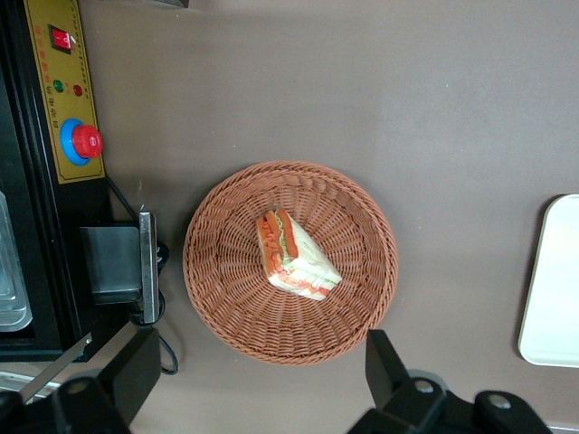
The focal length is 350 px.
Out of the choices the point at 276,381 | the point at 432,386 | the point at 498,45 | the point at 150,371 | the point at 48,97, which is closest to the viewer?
the point at 432,386

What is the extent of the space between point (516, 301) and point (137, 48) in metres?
0.661

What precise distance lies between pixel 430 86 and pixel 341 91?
119 millimetres

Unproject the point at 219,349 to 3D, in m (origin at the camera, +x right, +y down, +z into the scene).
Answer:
(-0.118, 0.208, 0.570)

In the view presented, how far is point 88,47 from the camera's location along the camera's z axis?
1.583ft

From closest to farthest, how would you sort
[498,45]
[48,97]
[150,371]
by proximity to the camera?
[150,371], [48,97], [498,45]

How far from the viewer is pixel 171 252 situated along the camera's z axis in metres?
0.539

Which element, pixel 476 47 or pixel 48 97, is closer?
pixel 48 97

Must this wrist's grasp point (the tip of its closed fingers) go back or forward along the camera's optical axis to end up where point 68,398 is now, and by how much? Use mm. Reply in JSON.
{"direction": "back", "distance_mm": 65}

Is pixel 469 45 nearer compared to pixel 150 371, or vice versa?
pixel 150 371

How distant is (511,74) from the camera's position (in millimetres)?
462

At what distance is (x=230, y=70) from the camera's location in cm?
48.0

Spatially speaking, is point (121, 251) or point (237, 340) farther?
point (237, 340)

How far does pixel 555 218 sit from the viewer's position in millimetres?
496

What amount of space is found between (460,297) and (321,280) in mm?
238

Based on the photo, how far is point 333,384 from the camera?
0.573 m

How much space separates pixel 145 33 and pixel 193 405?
0.584 metres

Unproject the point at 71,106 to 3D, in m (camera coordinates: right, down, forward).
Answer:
(-0.277, -0.145, 0.437)

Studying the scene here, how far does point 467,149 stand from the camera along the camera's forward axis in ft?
1.591

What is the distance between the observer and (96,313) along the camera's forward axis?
46.9 centimetres

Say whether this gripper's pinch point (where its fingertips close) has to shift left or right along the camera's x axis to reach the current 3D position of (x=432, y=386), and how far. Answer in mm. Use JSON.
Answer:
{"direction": "right", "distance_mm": 54}

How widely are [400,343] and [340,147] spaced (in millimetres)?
318

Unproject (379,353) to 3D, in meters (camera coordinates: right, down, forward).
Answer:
(0.031, 0.047, 0.124)

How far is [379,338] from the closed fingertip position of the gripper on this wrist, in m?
0.055

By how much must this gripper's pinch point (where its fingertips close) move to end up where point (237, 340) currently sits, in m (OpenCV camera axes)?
(-0.067, 0.121, 0.347)

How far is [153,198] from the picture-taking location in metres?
0.523

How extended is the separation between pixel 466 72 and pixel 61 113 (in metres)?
0.515
